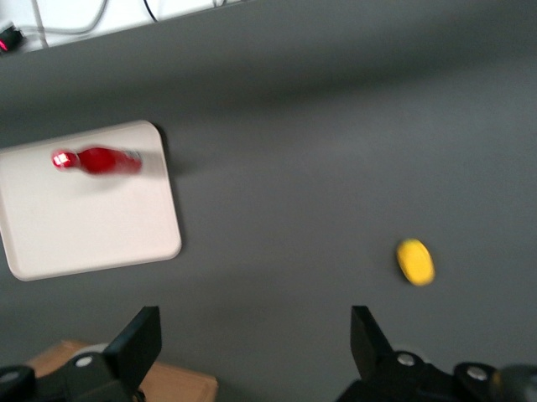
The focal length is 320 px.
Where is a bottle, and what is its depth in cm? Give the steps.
Location: (96, 159)
Endpoints: (96, 146), (96, 174)
Apparent size = 174 − 146 = 28 px
True size ≈ 4.3 cm
Depth = focal length × true size ÷ apparent size = 320 × 4.3 ÷ 28 = 49.1 cm
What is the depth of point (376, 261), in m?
0.606
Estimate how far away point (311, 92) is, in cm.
58.7
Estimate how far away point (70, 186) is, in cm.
63.6
